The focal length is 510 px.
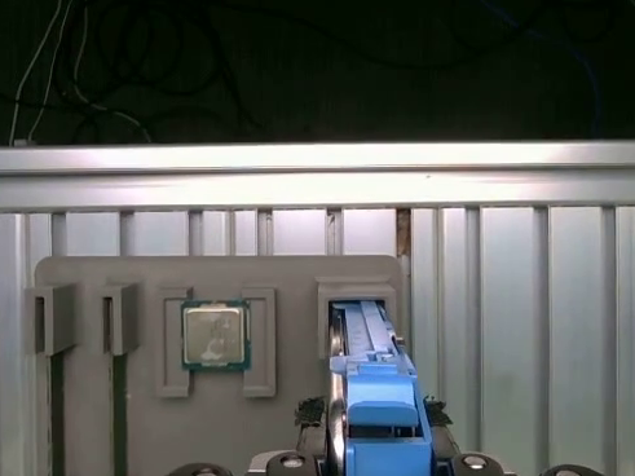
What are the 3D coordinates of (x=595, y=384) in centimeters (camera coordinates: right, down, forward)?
(16.2, 8.6, 29.4)

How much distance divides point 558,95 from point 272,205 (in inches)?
40.14

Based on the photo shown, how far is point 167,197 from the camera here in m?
0.297

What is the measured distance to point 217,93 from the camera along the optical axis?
112.0 centimetres

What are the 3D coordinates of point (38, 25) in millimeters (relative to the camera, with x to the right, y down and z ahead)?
(-623, -475, 1136)

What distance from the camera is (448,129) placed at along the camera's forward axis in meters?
1.107

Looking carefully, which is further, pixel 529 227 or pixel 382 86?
pixel 382 86

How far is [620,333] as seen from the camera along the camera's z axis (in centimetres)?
29.2

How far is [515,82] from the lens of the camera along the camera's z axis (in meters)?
1.097

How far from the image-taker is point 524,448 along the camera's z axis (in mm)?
296

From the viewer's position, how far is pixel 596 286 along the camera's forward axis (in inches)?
11.49

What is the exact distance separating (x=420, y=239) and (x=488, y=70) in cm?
93.9

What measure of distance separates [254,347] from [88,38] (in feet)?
3.595

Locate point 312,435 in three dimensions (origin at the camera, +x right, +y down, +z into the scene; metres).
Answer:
(-0.001, 0.050, 0.131)

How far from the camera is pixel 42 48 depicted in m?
1.138

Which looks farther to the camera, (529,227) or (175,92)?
(175,92)

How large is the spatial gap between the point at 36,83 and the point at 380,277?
114.3 cm

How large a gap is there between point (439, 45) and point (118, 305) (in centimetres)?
101.6

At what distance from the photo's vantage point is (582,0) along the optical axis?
1082 mm

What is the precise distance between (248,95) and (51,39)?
1.518 ft
